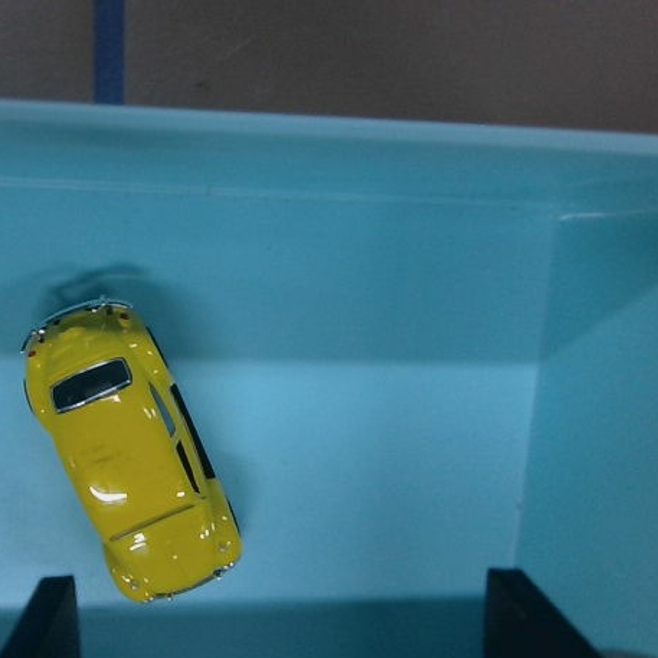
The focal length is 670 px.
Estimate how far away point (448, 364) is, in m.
0.245
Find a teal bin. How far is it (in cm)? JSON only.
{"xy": [418, 324], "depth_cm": 24.0}
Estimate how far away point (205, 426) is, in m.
0.240
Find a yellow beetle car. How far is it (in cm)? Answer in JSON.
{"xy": [101, 388], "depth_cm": 19.9}
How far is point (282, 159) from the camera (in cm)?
17.2
